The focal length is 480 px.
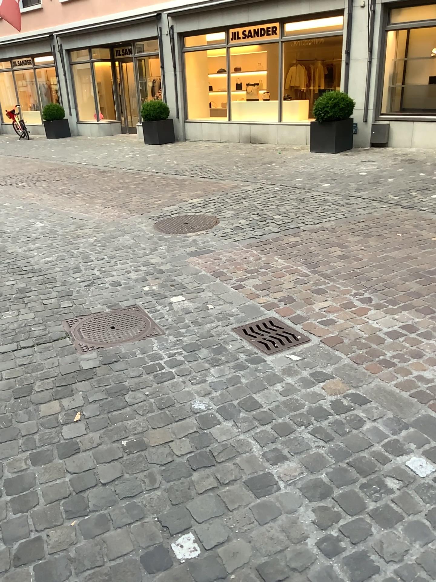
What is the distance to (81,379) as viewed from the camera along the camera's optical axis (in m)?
2.42

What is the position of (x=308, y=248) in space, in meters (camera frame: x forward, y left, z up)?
(4.24, -0.81, 0.32)

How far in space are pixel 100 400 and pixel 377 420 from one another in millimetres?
1237

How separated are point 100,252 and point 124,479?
2.95 metres

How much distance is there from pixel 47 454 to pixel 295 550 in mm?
1013

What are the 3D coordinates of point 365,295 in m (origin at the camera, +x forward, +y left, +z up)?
(3.24, -1.00, -0.07)

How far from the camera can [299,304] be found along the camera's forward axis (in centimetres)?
319

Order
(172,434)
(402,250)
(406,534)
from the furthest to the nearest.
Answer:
(402,250)
(172,434)
(406,534)

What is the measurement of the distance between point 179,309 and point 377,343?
128 cm

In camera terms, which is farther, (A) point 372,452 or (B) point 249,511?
(A) point 372,452

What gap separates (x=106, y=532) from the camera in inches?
61.2

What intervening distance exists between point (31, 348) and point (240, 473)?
1.53 m

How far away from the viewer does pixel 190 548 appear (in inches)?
58.8

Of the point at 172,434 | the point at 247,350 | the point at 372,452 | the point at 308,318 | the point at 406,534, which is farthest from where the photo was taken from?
the point at 308,318

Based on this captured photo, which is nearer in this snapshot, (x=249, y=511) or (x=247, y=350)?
(x=249, y=511)

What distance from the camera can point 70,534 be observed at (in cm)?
155

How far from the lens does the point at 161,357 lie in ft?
8.64

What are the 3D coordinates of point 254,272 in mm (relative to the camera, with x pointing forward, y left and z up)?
(3795, -293, 93)

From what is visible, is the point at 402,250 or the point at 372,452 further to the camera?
the point at 402,250

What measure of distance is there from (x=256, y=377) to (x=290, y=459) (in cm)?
60

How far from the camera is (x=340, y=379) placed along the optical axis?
2328 mm

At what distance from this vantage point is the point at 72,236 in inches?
195

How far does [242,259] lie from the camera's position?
13.4 feet
